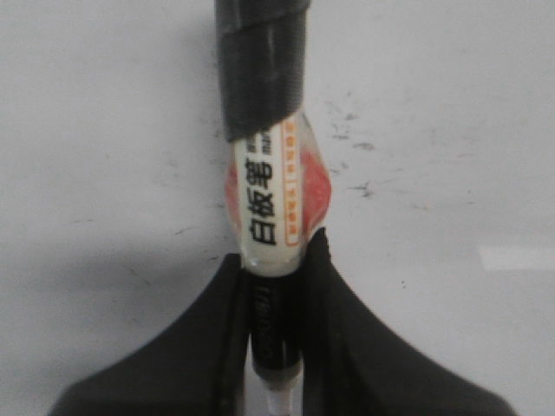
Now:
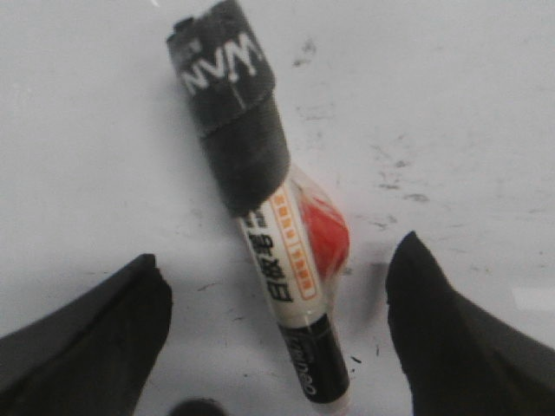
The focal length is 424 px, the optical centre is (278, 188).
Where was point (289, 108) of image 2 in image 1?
hidden
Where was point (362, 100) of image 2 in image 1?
[315, 61]
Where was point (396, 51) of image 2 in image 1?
[343, 17]
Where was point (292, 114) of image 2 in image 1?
hidden
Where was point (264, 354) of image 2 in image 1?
hidden
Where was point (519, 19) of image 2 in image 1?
out of view
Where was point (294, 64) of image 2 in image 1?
hidden
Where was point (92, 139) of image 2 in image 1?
[78, 98]
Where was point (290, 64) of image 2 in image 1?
hidden
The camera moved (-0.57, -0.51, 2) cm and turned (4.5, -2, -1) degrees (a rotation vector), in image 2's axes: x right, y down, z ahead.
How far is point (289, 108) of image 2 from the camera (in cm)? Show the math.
Same point in image 1: hidden, so can't triangulate
Depth ≈ 11.7 cm
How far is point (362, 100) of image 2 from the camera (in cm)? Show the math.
Same point in image 1: (315, 61)
Lens distortion: small
With the camera's turn undone = (315, 61) rotated by (-4.5, 2, 1) degrees = (331, 97)
Disparity in x = 331 - 362 = -31 px
Pixels from centre = 331 - 278 = 53 px
Depth = (focal length · move right - pixels from centre · move ahead) / disparity = (424 · (-0.57) - 53 · 2) / (-31) = (-241.68 - 106) / (-31) = -347.68 / (-31) = 11.2 cm
